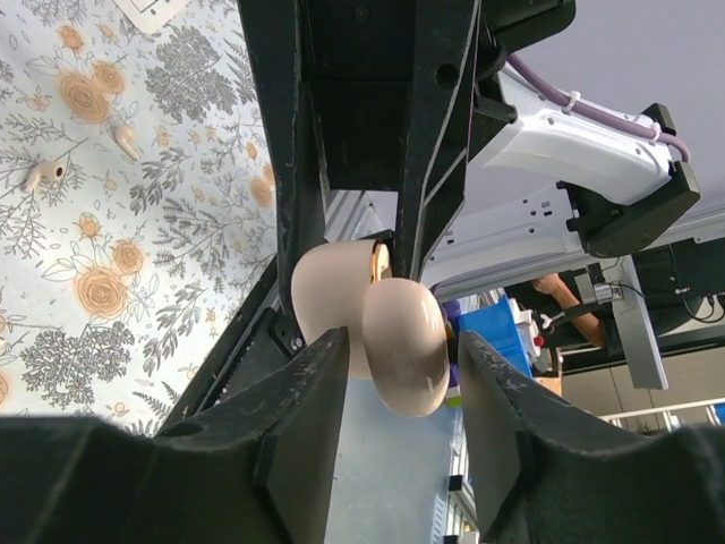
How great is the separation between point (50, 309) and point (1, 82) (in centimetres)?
17.3

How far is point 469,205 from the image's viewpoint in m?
0.868

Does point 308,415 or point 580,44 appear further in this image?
point 580,44

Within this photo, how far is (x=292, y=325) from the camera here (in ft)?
1.942

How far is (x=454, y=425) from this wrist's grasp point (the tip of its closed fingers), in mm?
870

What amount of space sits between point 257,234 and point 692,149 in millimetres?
678

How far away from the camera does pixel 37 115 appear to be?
1.307ft

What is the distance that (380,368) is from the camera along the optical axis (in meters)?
0.136

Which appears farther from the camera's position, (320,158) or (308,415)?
(320,158)

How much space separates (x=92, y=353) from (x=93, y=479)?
39.4 cm

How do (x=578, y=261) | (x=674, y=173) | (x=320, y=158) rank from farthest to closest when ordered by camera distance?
(x=578, y=261)
(x=674, y=173)
(x=320, y=158)

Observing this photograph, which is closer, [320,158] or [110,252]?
[320,158]

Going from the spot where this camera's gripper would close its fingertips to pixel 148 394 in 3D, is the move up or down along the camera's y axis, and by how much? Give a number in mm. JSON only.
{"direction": "down", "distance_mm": 80}

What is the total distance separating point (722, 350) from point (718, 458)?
524.6 centimetres

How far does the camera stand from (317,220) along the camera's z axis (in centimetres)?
18.6

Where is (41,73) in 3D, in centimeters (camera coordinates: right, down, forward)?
(-25.4, -15.8, 41.1)

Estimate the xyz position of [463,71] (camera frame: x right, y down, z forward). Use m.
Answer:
(0.037, -0.073, 0.175)

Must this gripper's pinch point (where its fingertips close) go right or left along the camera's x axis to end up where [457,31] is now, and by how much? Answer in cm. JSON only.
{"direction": "right", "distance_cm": 1.9}

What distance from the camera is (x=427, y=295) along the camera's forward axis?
0.136 metres

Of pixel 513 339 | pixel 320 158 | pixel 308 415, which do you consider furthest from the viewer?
pixel 513 339

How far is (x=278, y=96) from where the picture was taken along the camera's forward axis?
6.47 inches

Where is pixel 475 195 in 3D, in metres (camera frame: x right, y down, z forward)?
(0.202, -0.136, 0.854)

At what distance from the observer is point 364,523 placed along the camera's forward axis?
0.608 meters

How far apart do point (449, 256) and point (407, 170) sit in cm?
37.2

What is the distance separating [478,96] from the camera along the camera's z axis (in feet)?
0.969

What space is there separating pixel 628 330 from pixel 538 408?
1126mm

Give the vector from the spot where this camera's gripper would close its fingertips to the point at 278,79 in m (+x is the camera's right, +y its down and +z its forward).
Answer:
(-0.039, -0.084, 0.015)
